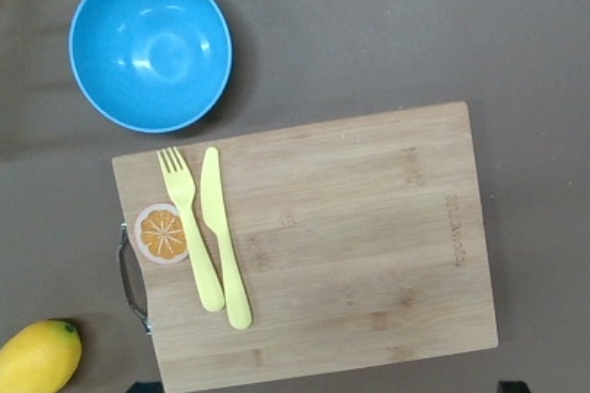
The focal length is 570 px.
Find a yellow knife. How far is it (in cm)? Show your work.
Position in the image: (211, 188)
Edge pixels: (204, 156), (240, 328)
Apparent size = √((240 − 204)² + (328 − 156)²) = 176 px
Physical size ≈ 16.5 cm
Depth = focal length × physical size ÷ apparent size = 570 × 16.5 ÷ 176 = 53.4 cm
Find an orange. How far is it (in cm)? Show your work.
Position in the image: (160, 236)
Edge pixels: (153, 204), (165, 263)
Apparent size = √((165 − 153)² + (263 − 204)²) = 60 px
Physical size ≈ 5.6 cm
Depth = focal length × physical size ÷ apparent size = 570 × 5.6 ÷ 60 = 53.2 cm
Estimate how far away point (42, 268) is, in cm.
54.1
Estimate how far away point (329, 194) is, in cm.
52.0
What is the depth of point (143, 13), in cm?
49.0
